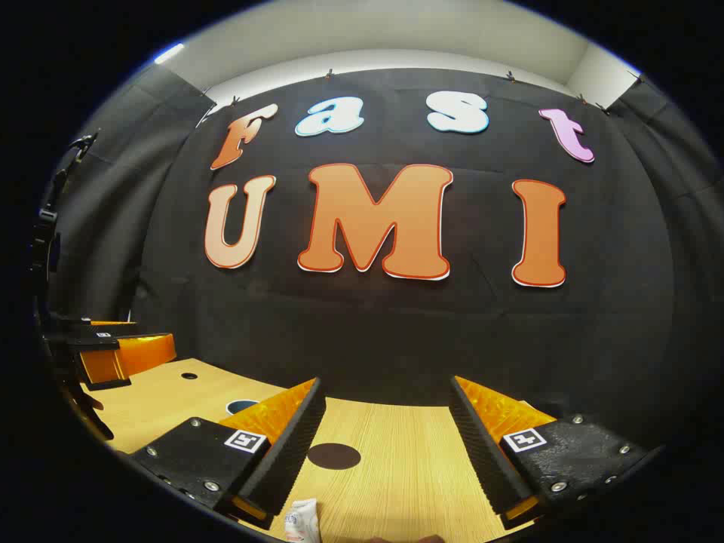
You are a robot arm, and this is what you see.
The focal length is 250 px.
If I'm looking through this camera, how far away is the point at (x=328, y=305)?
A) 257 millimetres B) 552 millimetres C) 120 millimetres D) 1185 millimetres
B)

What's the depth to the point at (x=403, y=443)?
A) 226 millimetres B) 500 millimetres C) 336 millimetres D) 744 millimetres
C)

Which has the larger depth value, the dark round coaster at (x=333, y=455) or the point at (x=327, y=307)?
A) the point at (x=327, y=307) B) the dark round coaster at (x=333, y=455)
A)

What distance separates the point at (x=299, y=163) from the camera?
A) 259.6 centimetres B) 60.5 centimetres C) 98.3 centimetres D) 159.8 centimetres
B)

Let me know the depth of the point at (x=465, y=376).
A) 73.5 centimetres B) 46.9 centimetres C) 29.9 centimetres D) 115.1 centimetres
B)

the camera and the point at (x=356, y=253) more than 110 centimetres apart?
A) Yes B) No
B)

